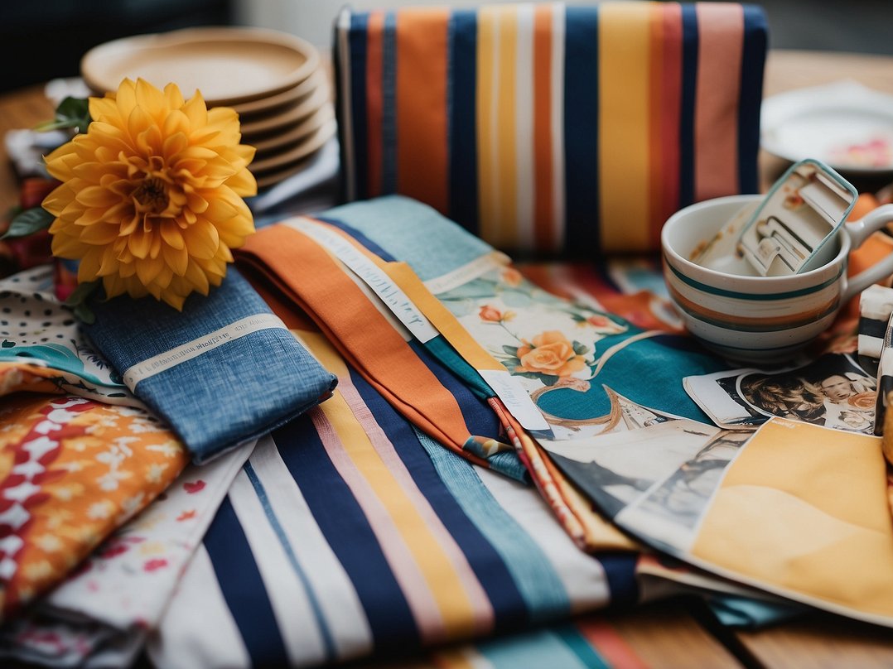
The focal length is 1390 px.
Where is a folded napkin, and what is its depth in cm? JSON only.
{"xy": [378, 339], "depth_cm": 69.5}
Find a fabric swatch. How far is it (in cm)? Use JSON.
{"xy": [552, 117], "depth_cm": 79.7}
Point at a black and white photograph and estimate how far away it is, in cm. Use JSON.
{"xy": [791, 396], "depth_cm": 67.4}
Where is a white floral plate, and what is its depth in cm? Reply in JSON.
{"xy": [855, 129], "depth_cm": 91.5}
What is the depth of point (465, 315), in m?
0.714
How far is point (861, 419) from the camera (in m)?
0.651
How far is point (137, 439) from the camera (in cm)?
61.7
